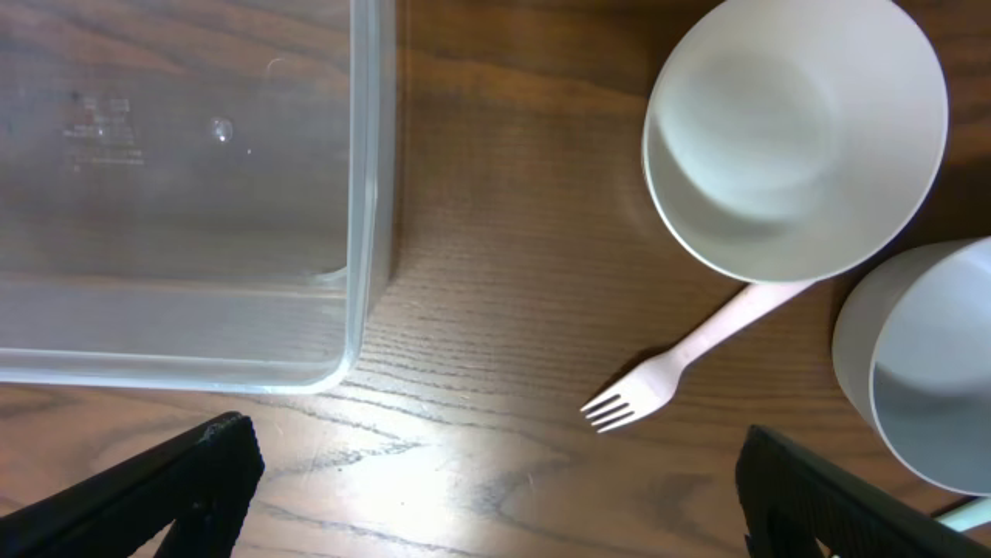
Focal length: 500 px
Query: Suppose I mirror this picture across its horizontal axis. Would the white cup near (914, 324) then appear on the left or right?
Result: right
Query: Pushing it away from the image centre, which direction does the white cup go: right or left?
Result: right
